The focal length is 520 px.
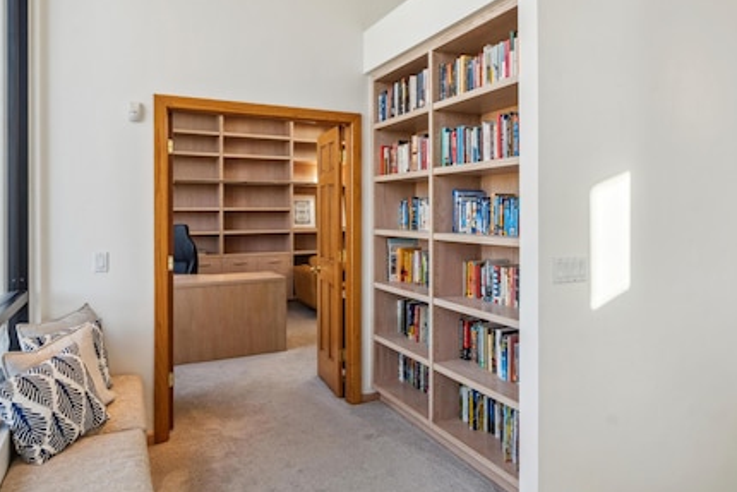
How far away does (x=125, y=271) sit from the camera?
3.27 metres

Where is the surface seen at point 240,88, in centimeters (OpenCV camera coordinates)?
(-85, -106, 347)

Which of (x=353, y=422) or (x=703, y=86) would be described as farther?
(x=353, y=422)

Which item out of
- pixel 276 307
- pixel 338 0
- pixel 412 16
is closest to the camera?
pixel 412 16

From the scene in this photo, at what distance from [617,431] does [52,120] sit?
3455 mm

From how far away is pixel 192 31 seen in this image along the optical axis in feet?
11.0

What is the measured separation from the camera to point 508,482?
101 inches

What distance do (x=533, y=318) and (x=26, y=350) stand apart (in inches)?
94.0

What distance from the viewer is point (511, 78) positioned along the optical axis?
95.3 inches

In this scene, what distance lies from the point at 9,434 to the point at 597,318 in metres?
2.49

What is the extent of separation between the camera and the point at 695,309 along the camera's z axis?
261cm

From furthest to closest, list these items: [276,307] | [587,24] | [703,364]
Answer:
[276,307]
[703,364]
[587,24]

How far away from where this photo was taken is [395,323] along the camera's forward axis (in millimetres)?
3929

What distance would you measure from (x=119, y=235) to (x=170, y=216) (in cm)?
31

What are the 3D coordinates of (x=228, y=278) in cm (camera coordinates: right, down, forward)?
(-136, 31, 519)

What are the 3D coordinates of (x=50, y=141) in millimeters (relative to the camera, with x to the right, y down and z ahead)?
(-1827, -611, 3078)

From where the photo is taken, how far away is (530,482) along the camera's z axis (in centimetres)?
225

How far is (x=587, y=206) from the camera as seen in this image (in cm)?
228

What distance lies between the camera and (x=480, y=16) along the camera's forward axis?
2576 millimetres

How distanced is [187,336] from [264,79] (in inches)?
102

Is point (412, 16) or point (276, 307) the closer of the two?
point (412, 16)

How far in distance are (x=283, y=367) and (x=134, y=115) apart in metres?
2.55

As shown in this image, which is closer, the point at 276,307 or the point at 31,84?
the point at 31,84
